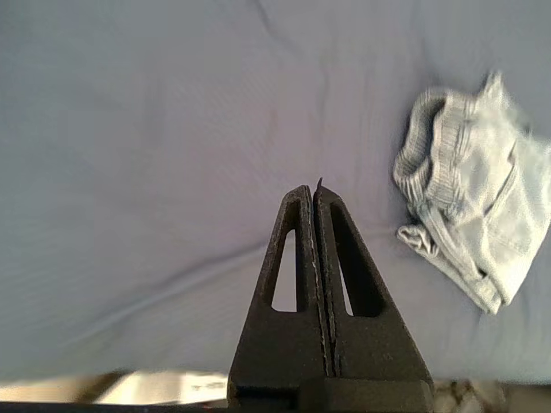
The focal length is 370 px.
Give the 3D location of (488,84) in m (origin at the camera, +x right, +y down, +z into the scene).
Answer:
(0.323, -0.185, 0.562)

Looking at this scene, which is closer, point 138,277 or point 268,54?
point 138,277

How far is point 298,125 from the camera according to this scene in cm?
41.7

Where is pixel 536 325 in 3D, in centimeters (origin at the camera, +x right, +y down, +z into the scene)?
(44.5, 20.3, 62.4)

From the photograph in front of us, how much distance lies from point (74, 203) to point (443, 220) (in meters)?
0.427

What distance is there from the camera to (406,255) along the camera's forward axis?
48.9 cm

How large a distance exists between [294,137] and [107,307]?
9.88 inches

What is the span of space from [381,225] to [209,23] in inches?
11.83

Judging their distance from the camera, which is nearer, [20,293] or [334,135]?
[20,293]

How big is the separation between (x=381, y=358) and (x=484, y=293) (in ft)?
1.795

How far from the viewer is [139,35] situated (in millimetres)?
337

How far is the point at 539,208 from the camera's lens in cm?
51.7

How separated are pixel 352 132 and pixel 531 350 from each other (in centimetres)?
50.9

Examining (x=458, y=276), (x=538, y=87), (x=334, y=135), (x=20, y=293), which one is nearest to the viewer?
(x=20, y=293)

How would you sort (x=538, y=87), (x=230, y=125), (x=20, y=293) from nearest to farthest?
(x=20, y=293)
(x=230, y=125)
(x=538, y=87)

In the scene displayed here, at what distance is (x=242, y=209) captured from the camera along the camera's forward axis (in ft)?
1.260

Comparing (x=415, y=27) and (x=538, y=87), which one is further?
(x=538, y=87)

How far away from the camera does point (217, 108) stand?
1.222ft

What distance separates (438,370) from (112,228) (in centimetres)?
48.3

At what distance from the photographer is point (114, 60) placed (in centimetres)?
32.7

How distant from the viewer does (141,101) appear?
13.31 inches

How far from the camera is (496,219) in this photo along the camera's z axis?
49.9 cm

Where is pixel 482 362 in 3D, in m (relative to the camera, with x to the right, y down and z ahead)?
(0.325, 0.244, 0.573)
